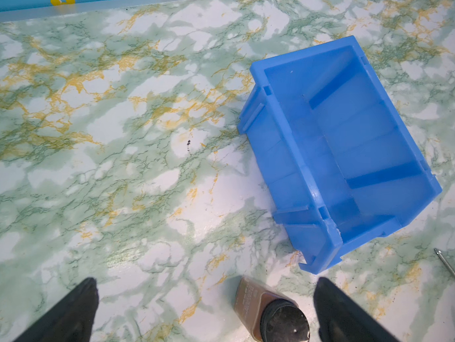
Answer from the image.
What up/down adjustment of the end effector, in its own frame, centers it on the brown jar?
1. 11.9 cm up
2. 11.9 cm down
2. 11.9 cm down
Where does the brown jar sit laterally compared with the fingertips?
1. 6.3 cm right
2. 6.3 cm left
1. 6.3 cm right
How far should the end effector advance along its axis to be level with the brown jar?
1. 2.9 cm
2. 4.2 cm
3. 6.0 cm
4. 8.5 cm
3. 6.0 cm
